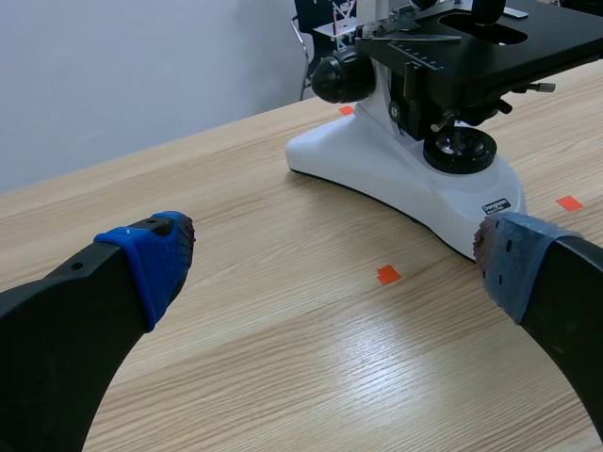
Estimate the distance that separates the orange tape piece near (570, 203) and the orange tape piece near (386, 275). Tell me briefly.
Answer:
They're about 217 mm apart.
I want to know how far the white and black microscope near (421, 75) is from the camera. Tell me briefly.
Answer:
Maybe 248 mm.
